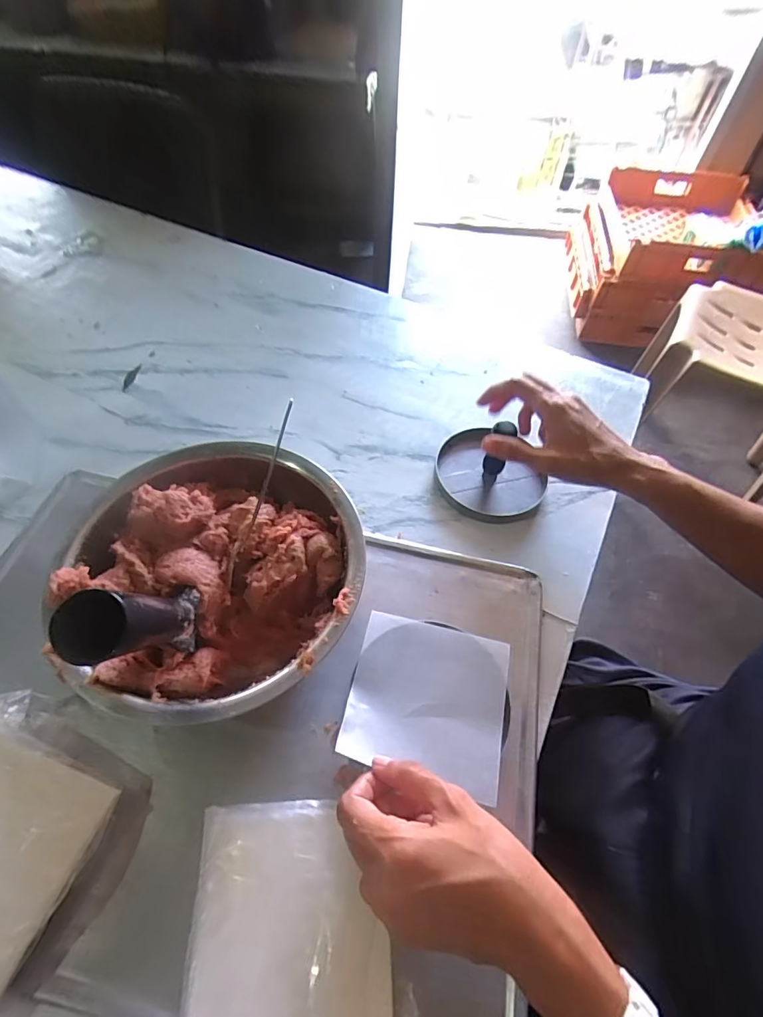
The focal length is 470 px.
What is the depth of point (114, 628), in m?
0.256
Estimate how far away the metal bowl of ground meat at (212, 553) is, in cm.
35.6
